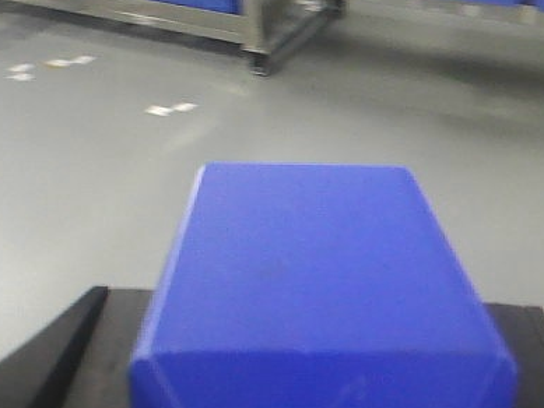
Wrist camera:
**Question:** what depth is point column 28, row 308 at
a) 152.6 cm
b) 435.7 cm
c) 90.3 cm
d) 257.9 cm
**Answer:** a)

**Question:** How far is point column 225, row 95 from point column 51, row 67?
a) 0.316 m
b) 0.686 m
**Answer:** b)

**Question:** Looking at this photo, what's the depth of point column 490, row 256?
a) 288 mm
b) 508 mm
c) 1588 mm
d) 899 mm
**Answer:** c)

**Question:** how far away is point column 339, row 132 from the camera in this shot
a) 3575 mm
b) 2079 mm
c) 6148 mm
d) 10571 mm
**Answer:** b)

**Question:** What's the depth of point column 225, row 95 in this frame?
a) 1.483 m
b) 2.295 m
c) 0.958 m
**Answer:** b)

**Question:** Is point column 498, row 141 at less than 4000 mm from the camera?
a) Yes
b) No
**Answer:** a)

